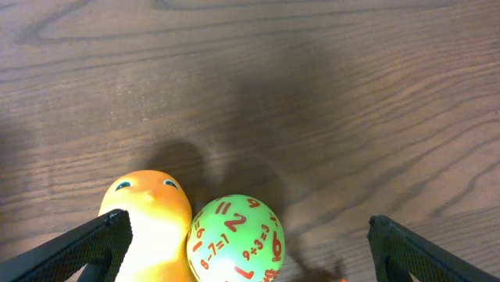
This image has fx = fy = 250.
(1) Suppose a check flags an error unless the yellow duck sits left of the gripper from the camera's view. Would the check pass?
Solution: yes
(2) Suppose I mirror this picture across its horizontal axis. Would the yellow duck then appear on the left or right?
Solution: left
